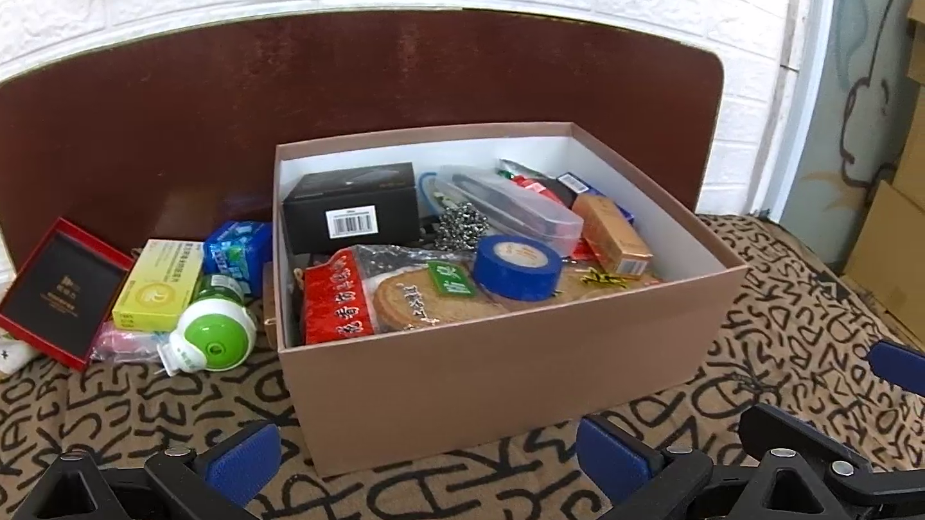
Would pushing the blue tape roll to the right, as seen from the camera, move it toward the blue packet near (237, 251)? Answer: No
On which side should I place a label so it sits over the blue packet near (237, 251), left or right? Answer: Left
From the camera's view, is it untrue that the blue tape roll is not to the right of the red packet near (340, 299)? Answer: Yes
